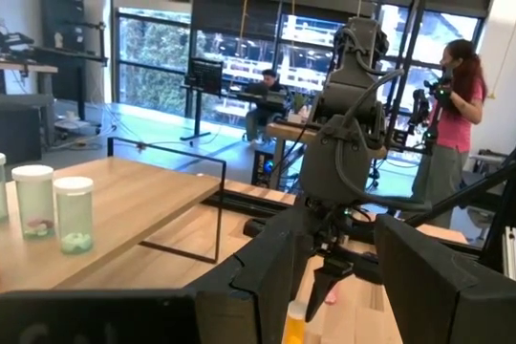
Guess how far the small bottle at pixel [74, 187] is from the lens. 24.8 centimetres
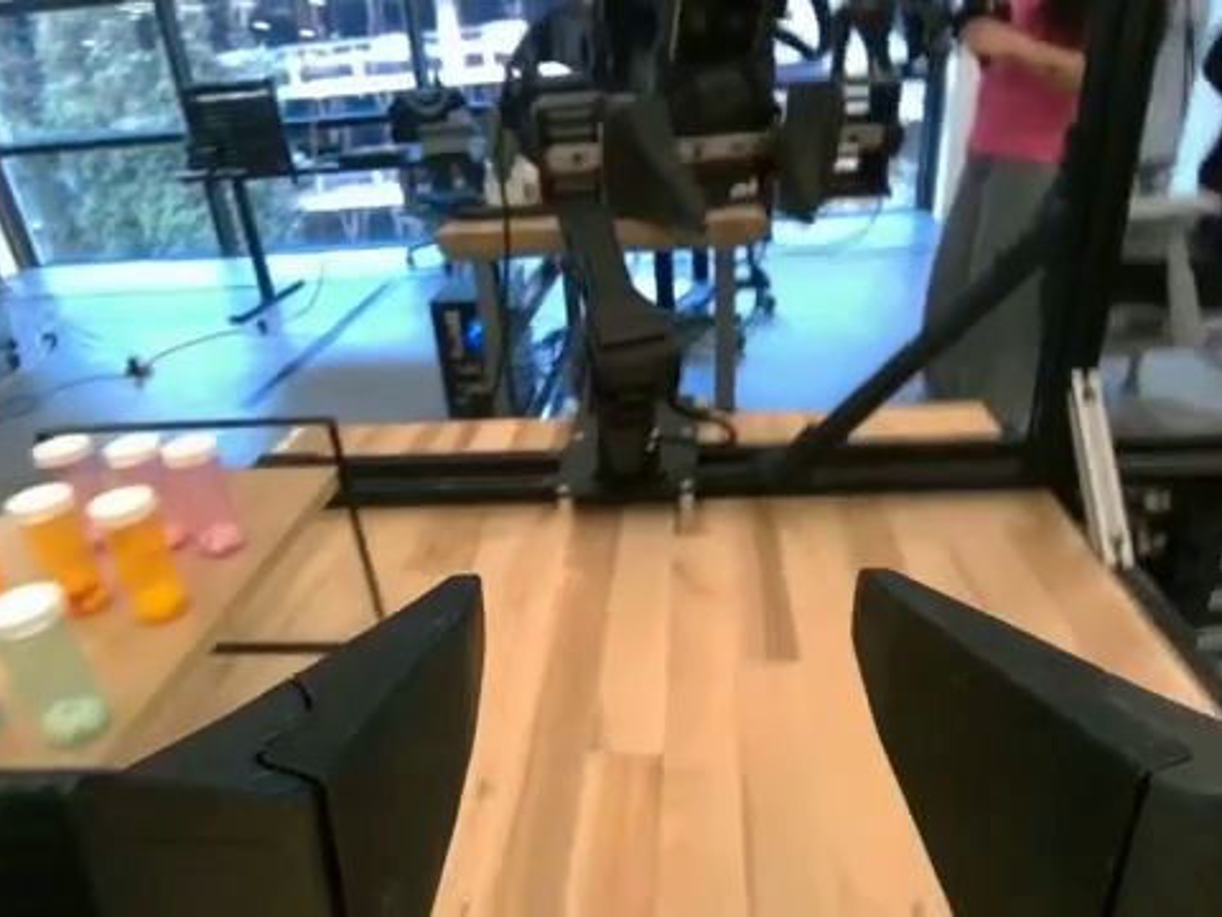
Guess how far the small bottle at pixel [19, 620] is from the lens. 29.0 centimetres
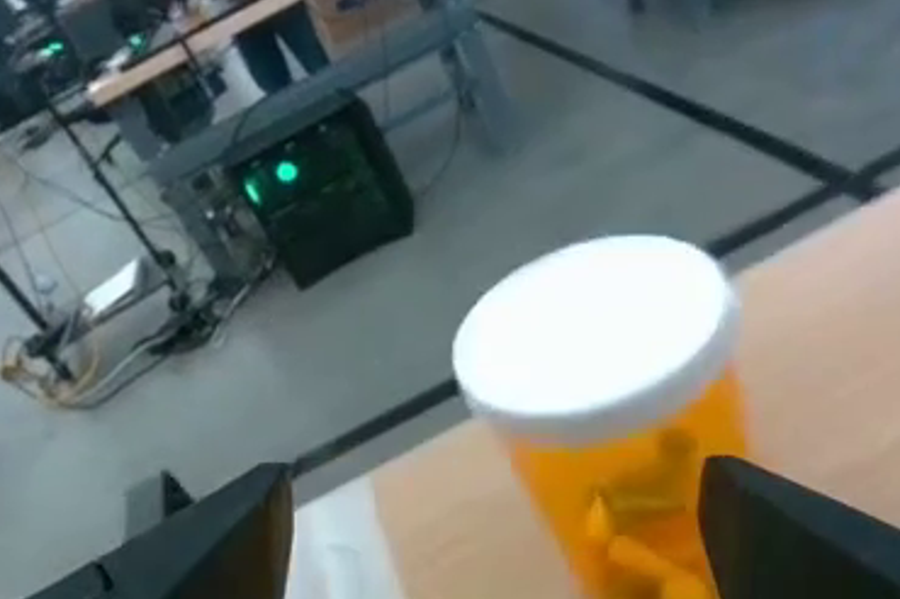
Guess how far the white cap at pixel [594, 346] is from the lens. 13.2 centimetres
